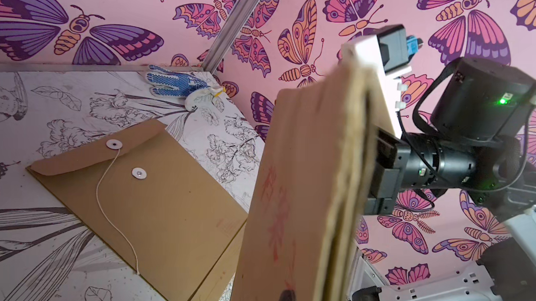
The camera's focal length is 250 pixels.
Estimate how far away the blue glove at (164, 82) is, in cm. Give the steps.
Physical span ≈ 13.1 cm
Edges: (144, 78), (196, 89)
Span in the image = √((196 - 144)² + (89 - 78)²) = 53 px
Distance = focal length · physical span / span in the image = 250 · 13.1 / 53 = 61.8 cm
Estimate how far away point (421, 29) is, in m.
0.601
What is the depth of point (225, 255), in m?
0.488
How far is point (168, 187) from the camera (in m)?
0.485
